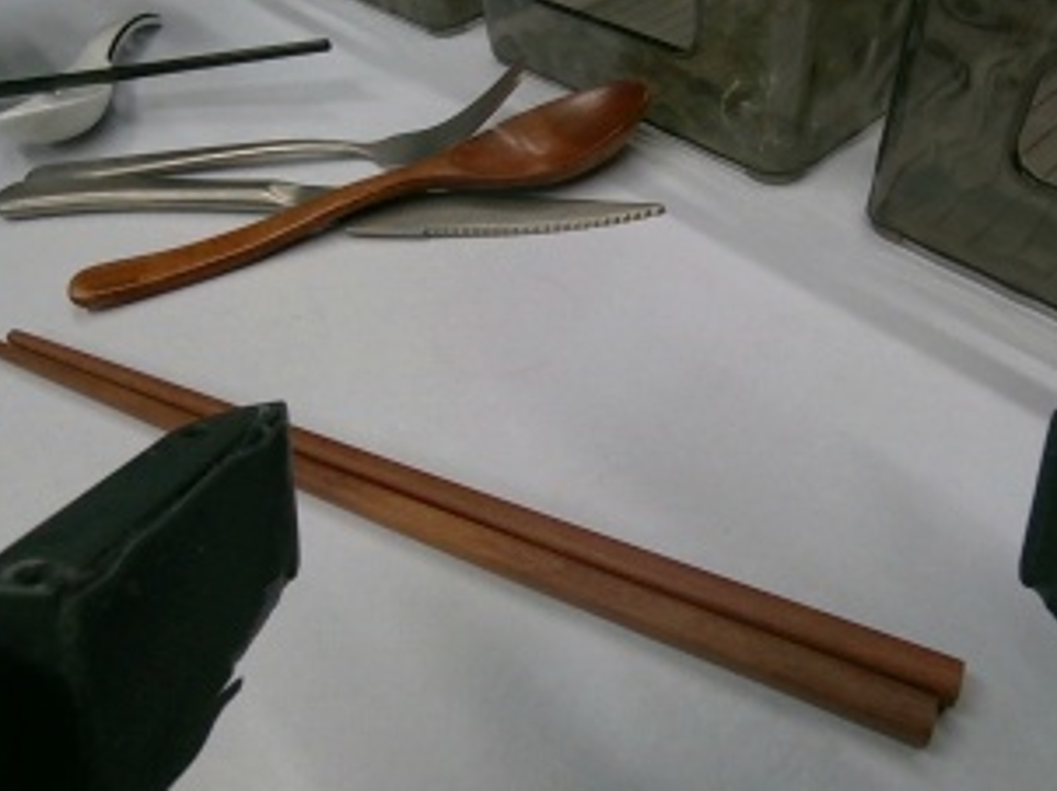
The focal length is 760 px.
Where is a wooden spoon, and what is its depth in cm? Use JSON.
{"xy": [551, 141], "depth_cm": 23.3}
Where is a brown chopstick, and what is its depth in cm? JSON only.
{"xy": [831, 680], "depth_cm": 12.6}
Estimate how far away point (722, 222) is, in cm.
22.0
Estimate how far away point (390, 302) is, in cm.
21.2
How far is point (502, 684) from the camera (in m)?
0.14
